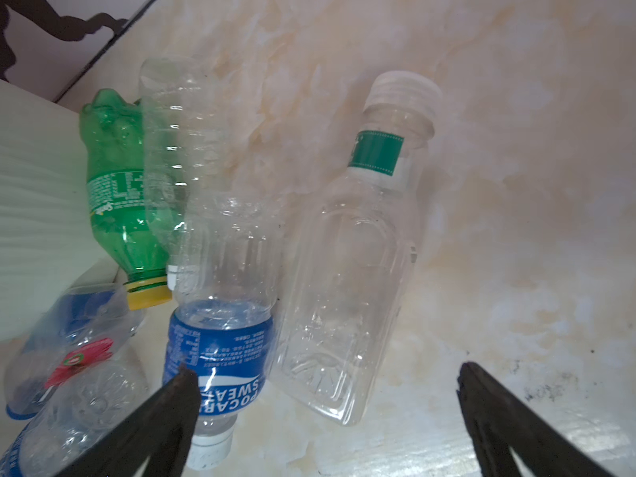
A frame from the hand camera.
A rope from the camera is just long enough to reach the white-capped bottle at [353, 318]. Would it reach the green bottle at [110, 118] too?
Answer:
no
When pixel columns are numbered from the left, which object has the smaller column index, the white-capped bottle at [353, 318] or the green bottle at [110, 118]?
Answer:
the green bottle
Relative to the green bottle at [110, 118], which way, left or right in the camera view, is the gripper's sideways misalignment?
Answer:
right
